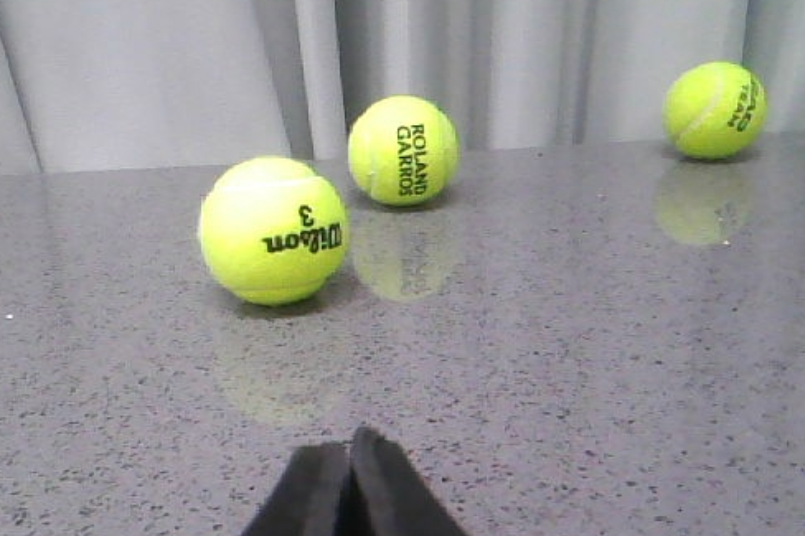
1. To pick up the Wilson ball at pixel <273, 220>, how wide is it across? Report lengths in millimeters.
65 millimeters
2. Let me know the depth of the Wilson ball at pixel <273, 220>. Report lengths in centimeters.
34.5 centimeters
